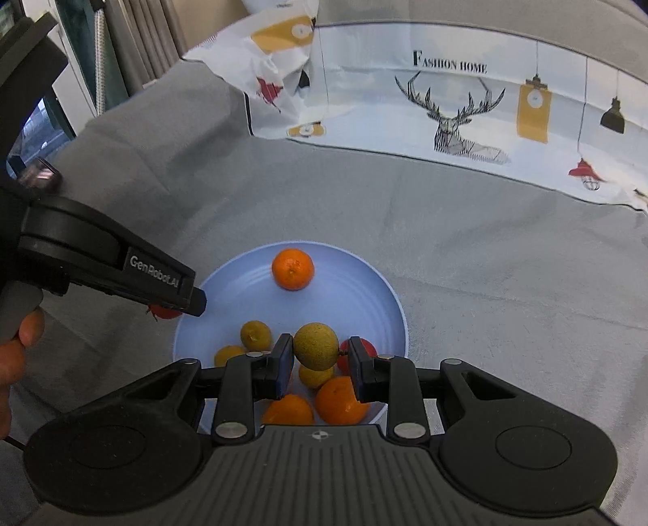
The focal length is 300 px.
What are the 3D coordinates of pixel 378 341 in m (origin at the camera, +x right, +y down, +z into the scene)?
(0.045, 0.056, 0.237)

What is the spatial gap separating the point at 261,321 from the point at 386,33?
48.5 centimetres

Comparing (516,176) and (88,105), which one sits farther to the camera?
(88,105)

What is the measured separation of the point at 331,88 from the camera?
0.49m

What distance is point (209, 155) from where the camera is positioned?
364mm

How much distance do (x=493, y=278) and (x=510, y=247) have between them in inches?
2.07

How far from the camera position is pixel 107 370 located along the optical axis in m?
0.25

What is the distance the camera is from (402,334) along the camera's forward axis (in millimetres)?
224

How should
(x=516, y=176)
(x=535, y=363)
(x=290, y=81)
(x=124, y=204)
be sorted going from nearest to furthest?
(x=535, y=363)
(x=124, y=204)
(x=516, y=176)
(x=290, y=81)

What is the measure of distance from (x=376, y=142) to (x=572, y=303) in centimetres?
34.9

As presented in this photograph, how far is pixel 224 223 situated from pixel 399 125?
0.32m

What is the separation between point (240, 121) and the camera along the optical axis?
40.5cm

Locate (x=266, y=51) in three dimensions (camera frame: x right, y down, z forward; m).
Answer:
(-0.093, -0.371, 0.408)

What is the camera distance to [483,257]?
283mm

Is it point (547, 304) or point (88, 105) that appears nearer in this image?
point (547, 304)

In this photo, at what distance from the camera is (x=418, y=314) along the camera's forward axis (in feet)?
0.85

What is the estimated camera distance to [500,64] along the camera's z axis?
1.114 feet

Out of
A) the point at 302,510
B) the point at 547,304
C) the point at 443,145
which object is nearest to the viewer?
the point at 302,510

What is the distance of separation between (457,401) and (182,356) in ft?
0.76

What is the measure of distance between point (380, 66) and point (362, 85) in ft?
0.17

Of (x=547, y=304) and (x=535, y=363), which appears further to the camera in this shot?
(x=547, y=304)

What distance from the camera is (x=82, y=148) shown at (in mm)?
241

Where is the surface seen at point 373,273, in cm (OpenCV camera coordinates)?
(4.4, 0.2, 26.0)
